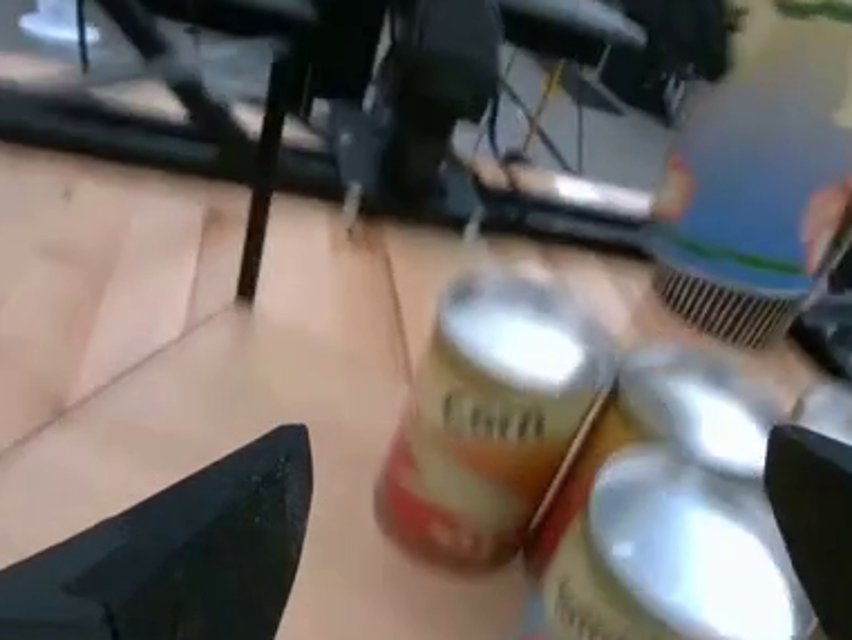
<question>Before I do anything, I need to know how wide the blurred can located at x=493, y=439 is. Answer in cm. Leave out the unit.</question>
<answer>6.0</answer>
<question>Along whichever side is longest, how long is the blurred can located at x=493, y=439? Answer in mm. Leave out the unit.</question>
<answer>110</answer>
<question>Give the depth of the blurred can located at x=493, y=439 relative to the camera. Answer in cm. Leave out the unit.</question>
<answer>24.5</answer>
